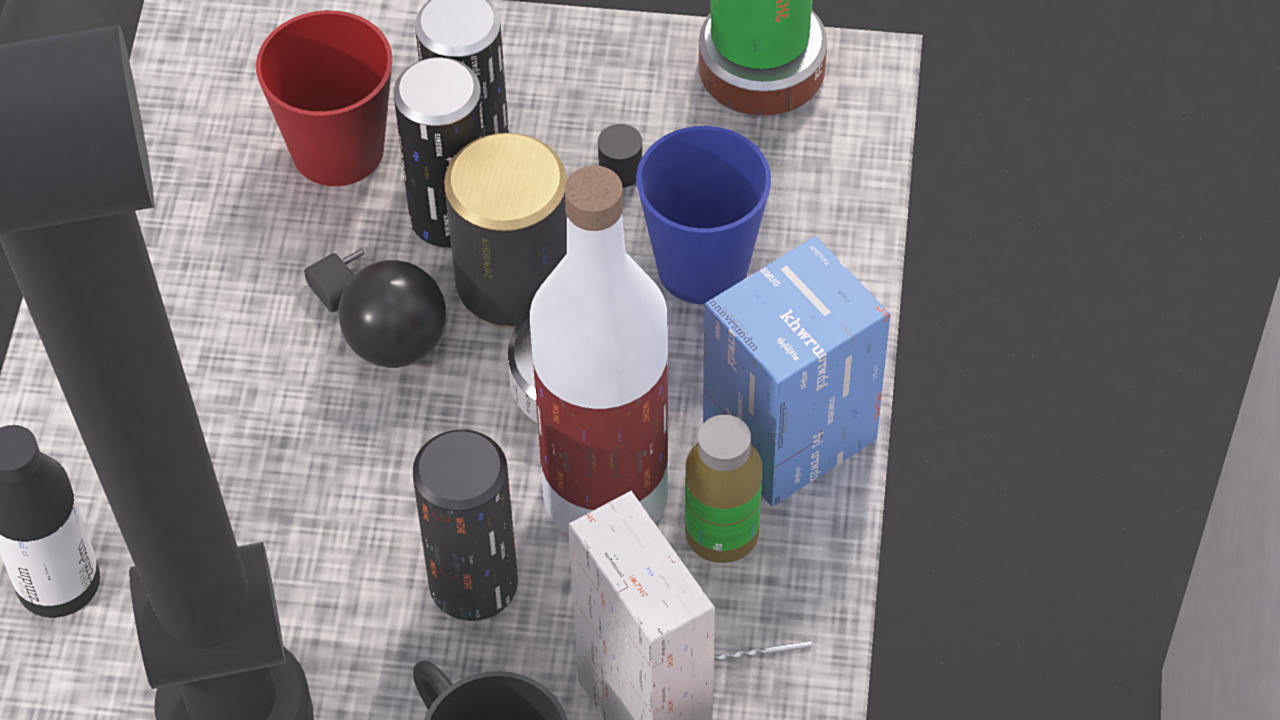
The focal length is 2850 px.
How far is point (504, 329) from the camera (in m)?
1.798
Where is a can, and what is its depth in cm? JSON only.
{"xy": [434, 136], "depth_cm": 173.4}
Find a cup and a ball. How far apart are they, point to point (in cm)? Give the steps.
Cup: pixel (328, 79), depth ≈ 186.9 cm
Ball: pixel (392, 313), depth ≈ 173.2 cm
Offset in the image plane ≈ 16.5 cm
Depth offset = 186.9 − 173.2 = 13.7 cm
Straight-line distance = √(offset in the image plane² + depth offset²) = √(16.5² + 13.7²) = 21.4 cm
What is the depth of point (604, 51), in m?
1.925
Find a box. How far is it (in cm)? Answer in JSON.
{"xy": [797, 365], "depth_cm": 161.7}
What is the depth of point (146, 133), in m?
1.890
